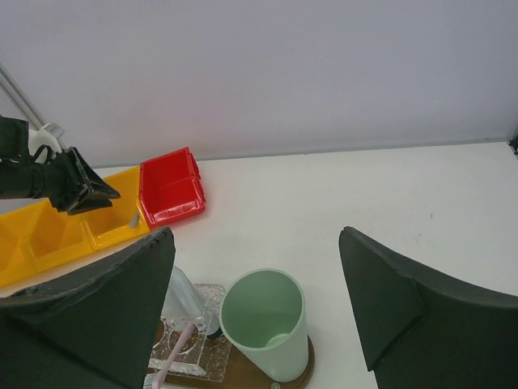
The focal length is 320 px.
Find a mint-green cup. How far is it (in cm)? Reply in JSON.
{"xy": [263, 305], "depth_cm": 36.9}
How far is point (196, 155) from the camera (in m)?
0.86
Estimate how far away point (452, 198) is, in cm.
54.4
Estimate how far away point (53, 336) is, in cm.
6.2
